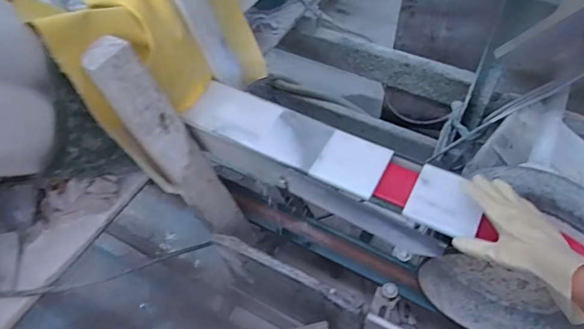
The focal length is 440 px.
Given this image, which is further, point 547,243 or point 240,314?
point 240,314

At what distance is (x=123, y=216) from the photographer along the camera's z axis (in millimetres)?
1531

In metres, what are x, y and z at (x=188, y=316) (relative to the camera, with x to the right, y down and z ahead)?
(-0.327, 0.479, 1.402)

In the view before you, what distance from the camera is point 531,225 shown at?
52.7cm

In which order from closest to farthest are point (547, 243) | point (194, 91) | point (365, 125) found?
point (547, 243) → point (194, 91) → point (365, 125)

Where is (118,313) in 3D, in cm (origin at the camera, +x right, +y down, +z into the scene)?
(-52.5, 45.0, 134.4)

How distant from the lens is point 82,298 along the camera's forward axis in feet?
4.379

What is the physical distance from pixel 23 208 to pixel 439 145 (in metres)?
0.959

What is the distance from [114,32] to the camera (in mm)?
630

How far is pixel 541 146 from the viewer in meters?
0.878

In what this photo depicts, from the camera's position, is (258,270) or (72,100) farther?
(258,270)

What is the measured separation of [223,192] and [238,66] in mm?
243

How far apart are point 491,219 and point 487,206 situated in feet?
0.089

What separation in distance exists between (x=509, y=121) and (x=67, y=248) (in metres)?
0.923

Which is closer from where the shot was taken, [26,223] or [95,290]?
[26,223]

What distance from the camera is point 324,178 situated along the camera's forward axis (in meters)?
0.681

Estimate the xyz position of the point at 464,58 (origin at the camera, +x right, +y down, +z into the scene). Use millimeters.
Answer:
(562, -344, 1443)

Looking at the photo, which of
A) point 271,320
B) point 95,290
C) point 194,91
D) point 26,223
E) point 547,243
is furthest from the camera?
point 95,290

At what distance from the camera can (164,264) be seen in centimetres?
140.0

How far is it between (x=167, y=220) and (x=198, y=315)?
0.365 meters

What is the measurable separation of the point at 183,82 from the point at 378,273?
1.768 ft

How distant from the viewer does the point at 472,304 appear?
837 mm

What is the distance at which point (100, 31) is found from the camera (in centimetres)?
61.9
